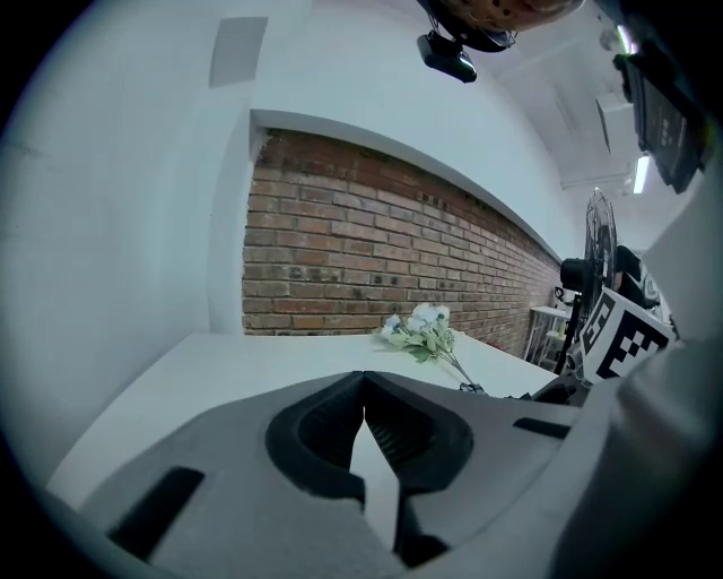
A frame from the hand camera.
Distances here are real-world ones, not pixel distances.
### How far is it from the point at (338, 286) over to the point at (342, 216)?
roughly 27.0 centimetres

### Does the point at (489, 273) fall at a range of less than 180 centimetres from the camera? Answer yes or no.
yes

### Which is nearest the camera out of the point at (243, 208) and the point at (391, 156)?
the point at (243, 208)

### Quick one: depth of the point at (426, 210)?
roughly 75.4 centimetres

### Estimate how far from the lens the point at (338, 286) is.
roughly 64.6 centimetres

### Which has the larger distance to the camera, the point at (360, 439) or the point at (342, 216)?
the point at (342, 216)

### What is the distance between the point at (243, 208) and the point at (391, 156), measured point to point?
roughly 65.2 centimetres

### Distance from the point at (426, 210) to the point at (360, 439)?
roughly 87.4 centimetres

